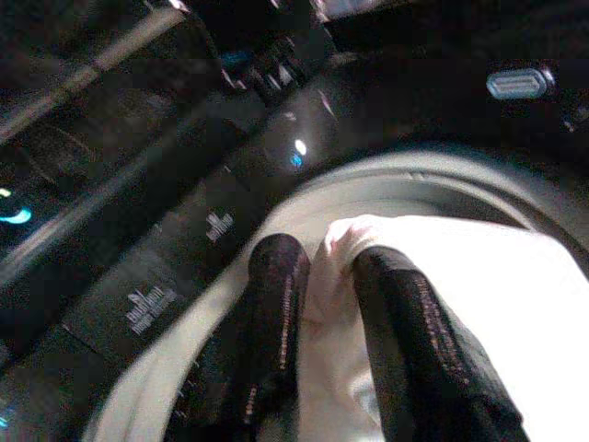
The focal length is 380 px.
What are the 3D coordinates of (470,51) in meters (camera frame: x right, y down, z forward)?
(0.136, -0.133, 0.293)

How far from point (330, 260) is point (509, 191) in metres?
0.22

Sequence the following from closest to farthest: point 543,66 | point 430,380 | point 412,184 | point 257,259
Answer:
point 430,380
point 257,259
point 543,66
point 412,184

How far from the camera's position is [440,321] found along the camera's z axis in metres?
0.07

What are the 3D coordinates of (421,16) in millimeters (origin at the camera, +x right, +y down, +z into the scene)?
(107, -176, 320)

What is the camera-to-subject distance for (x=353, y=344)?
9.7cm

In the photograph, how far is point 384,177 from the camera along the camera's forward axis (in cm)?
34.9

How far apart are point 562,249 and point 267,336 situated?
104mm

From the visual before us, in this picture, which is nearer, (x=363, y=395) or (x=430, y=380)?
(x=430, y=380)

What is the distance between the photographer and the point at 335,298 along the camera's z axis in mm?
103

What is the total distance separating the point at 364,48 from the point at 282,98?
9.4 centimetres

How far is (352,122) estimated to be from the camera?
15.25 inches

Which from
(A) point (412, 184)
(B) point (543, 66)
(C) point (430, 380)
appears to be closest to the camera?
(C) point (430, 380)

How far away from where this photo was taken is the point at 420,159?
1.087ft

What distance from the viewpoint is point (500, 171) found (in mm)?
283

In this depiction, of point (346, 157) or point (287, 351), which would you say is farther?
point (346, 157)

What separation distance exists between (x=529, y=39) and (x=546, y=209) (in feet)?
0.38

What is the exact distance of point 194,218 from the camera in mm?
349

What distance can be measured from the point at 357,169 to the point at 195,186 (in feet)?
0.50

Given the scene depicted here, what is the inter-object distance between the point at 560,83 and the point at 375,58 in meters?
0.17

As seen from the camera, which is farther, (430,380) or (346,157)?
(346,157)

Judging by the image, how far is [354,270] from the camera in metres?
0.10

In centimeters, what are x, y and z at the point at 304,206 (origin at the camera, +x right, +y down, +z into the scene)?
(0.6, -1.4, 38.5)
